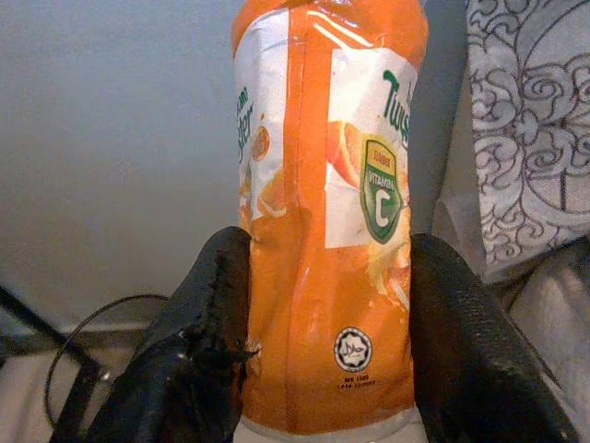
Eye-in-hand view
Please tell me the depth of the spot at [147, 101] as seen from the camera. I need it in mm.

461 mm

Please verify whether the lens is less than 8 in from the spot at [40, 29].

no

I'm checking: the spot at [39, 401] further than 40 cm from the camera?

yes

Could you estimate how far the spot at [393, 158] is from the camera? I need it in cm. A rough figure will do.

8 cm

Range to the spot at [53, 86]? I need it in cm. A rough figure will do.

45 cm

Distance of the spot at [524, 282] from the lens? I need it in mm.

352 mm

